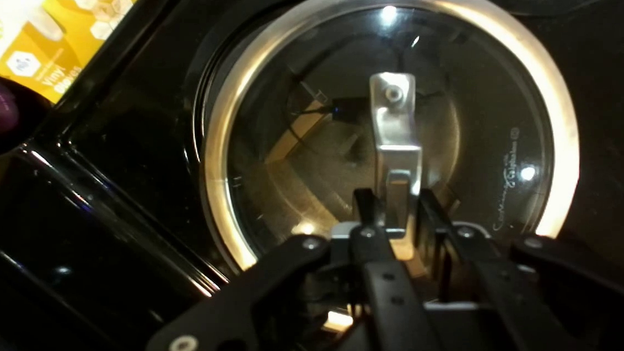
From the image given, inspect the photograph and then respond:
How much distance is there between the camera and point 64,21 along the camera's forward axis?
1.052 feet

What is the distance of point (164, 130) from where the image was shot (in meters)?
0.338

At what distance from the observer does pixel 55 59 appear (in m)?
0.339

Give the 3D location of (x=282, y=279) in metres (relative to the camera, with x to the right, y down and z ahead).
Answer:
(-0.008, 0.027, 0.104)

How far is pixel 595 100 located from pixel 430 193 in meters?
0.226

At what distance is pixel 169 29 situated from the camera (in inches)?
12.33

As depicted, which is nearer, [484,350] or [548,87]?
[484,350]

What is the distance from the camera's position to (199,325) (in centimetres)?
8.9

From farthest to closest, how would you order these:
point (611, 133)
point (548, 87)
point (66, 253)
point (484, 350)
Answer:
1. point (66, 253)
2. point (611, 133)
3. point (548, 87)
4. point (484, 350)

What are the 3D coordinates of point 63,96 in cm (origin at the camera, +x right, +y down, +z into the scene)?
(-19.8, -6.3, 32.9)

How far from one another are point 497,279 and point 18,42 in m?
0.377

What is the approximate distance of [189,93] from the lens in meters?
0.327

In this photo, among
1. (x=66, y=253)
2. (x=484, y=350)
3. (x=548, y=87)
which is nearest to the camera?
(x=484, y=350)

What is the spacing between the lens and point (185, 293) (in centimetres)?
36.2

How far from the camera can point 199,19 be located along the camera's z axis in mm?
309

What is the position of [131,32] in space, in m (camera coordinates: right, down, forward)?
(-0.137, -0.109, 0.313)

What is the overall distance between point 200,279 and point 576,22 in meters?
0.361

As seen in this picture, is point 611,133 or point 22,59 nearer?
point 611,133

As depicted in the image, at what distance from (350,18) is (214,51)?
6.23 inches

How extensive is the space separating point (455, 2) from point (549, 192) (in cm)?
9.9

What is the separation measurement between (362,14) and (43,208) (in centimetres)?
30.9

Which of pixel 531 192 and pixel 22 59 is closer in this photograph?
pixel 531 192

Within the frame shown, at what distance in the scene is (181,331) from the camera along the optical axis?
0.286ft
